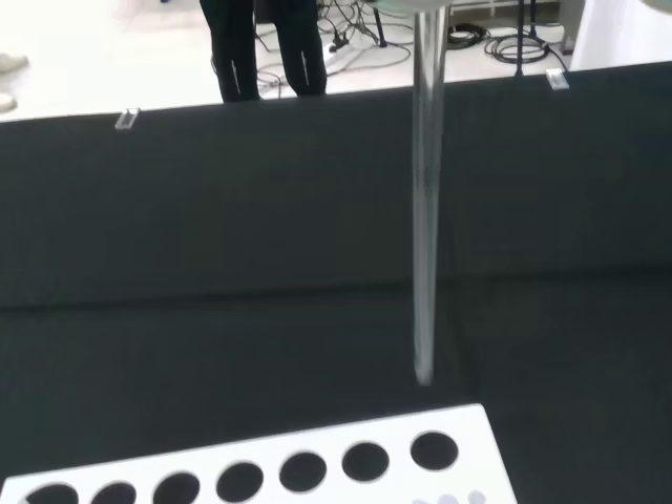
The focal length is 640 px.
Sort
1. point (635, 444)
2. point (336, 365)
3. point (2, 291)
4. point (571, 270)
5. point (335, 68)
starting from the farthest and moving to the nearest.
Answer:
point (335, 68)
point (2, 291)
point (571, 270)
point (336, 365)
point (635, 444)

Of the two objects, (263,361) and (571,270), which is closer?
(263,361)

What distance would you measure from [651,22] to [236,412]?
1234 millimetres

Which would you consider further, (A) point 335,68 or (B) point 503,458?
(A) point 335,68

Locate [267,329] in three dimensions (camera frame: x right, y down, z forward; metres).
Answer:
(-0.054, 0.057, 0.483)

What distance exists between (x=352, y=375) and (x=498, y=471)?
0.12 metres

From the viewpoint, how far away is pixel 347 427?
1.341ft

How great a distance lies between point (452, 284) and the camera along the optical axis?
1.645 ft

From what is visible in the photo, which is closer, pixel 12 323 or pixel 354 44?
pixel 12 323

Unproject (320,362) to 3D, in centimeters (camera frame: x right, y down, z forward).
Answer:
(-1.3, 7.8, 45.3)

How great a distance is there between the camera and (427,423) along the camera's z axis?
40.6 cm

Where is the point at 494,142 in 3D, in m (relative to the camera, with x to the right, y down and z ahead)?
(0.157, -0.113, 0.652)

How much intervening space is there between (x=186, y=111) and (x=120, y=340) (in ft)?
1.20

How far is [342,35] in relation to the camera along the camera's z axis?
2.79 m

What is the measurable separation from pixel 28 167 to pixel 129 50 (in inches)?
93.86

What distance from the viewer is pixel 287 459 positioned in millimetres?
396

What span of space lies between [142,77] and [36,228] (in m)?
2.21

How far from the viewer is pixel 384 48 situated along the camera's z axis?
8.816 ft

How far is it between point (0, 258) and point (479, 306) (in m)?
0.42

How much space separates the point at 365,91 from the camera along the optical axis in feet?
2.50

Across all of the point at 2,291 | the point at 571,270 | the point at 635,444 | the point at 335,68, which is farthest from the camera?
the point at 335,68

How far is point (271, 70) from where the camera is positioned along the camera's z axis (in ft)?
8.41

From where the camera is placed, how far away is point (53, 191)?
659 mm
